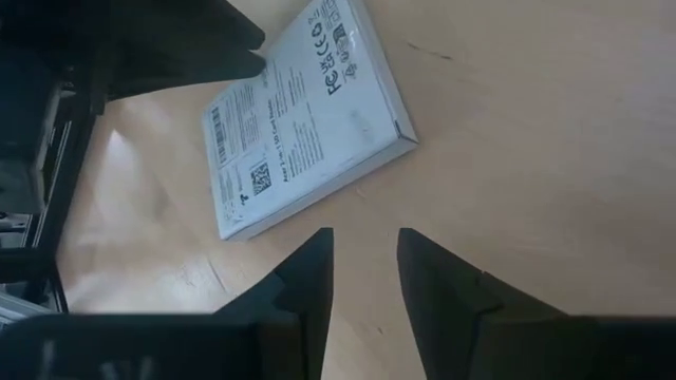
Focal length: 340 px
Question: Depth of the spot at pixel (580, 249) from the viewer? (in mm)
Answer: 97 mm

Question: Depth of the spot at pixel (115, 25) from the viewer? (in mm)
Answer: 133 mm

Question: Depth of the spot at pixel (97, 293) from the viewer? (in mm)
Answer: 328 mm

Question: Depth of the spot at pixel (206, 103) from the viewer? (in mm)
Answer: 229 mm

